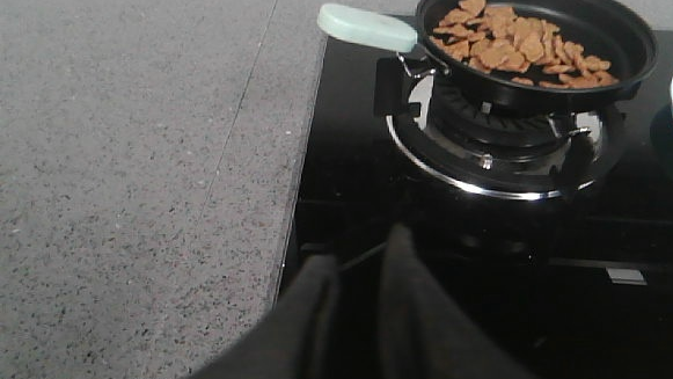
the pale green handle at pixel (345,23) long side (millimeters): 63
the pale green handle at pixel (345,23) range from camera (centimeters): 32
